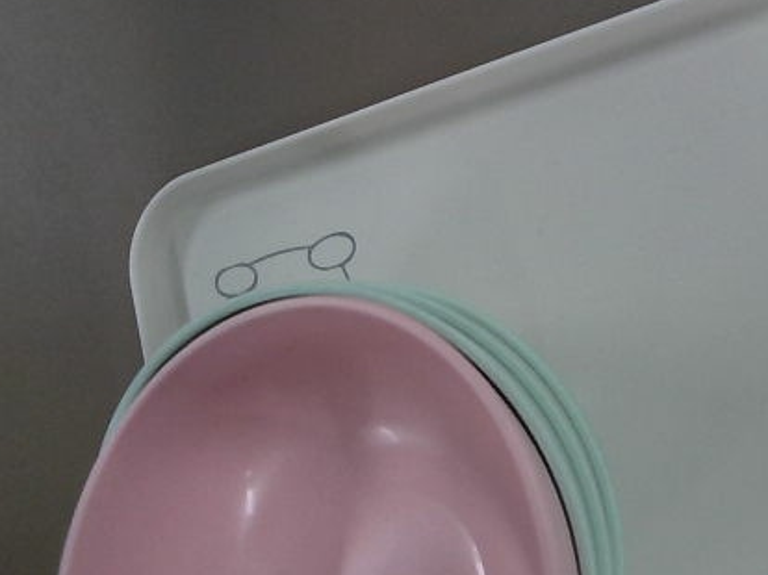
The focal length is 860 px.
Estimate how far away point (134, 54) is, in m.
0.346
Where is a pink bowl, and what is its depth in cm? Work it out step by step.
Location: (318, 499)
Opposite edges: (84, 490), (553, 490)
Span in pixels = 553 - 84 = 469 px
Actual span: about 12.4 cm
Depth = focal length * actual span / span in pixels = 860 * 12.4 / 469 = 22.7 cm
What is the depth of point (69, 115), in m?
0.357
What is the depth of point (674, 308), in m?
0.259
